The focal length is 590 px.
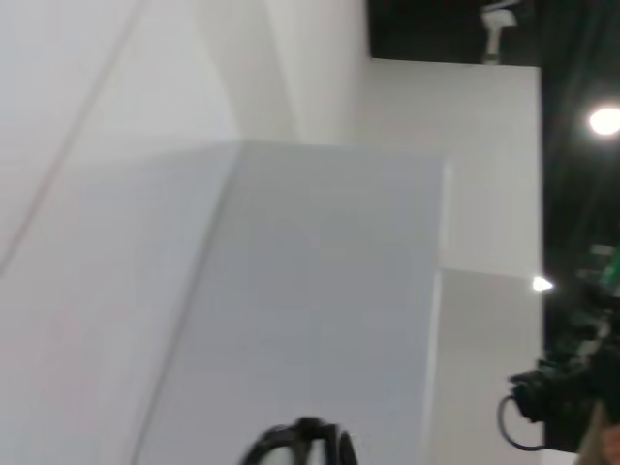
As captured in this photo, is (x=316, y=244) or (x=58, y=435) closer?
(x=58, y=435)

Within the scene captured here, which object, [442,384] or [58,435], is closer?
[58,435]

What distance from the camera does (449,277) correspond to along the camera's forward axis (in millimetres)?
1968

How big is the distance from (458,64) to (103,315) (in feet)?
7.36

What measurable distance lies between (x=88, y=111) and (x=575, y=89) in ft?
10.45

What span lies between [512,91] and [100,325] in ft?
7.11

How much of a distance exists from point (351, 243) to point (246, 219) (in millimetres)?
193

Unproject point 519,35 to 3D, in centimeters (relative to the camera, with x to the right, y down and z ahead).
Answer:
(92.3, -85.4, 254.5)

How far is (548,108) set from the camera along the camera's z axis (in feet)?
11.20

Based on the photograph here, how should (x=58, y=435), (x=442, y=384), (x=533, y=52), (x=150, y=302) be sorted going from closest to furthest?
(x=58, y=435) < (x=150, y=302) < (x=442, y=384) < (x=533, y=52)

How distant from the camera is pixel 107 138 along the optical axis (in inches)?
27.96

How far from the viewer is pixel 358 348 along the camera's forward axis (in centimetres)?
87.2

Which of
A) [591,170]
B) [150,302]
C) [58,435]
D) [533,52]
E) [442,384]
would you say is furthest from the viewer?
[591,170]

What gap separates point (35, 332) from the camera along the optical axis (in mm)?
608

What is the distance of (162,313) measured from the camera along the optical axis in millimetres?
870

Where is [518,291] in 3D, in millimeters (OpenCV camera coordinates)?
(689, 180, 1903)

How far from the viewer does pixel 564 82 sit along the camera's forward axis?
10.670 ft

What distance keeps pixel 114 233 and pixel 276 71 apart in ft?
2.56

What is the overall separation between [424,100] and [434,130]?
182mm

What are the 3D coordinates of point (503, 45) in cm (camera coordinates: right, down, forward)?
(85.7, -81.7, 255.7)

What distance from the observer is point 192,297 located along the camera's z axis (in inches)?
37.51

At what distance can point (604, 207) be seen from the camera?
12.461 ft
